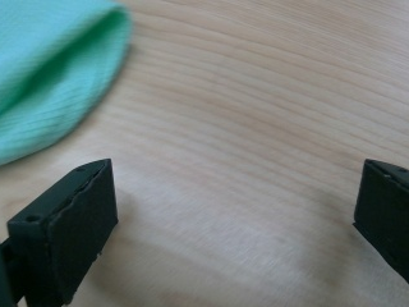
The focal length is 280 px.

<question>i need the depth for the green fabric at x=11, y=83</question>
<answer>Around 111 mm</answer>
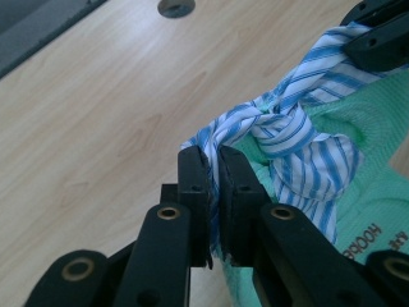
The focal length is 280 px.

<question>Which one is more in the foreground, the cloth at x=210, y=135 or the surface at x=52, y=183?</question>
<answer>The cloth at x=210, y=135</answer>
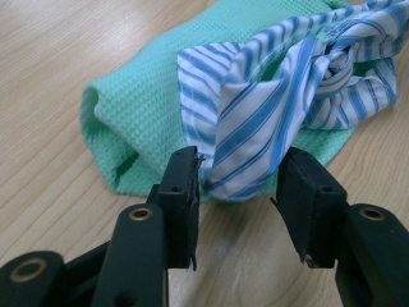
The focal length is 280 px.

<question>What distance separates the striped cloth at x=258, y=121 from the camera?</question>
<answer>Around 85 mm</answer>
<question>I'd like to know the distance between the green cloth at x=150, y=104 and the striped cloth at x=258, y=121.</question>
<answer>Around 62 mm</answer>
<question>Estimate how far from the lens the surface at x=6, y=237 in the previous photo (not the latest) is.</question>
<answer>Around 232 mm</answer>
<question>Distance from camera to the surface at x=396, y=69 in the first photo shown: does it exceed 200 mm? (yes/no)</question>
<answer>No</answer>
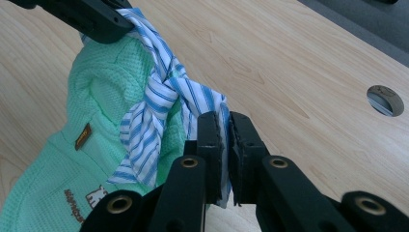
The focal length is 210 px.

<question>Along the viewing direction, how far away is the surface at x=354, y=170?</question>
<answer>Around 236 mm</answer>
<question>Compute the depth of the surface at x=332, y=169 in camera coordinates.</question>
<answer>Around 235 mm</answer>
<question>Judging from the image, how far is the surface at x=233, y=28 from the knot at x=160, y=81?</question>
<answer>Around 255 mm</answer>
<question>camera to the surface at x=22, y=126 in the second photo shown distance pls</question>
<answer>Around 282 mm</answer>
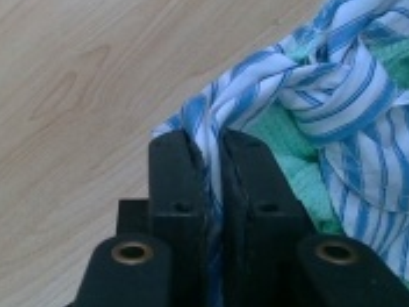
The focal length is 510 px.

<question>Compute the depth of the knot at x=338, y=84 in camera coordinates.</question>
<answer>Around 107 mm</answer>
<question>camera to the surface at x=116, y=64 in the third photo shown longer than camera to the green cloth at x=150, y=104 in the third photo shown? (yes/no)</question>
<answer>Yes</answer>
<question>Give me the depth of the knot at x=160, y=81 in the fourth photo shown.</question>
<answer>Around 106 mm</answer>
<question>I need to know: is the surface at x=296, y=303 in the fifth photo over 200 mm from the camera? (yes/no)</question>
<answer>No</answer>
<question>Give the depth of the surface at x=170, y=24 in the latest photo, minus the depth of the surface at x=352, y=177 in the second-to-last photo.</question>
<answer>55 mm</answer>
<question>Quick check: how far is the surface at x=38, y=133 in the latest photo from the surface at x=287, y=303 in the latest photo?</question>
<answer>Around 211 mm</answer>
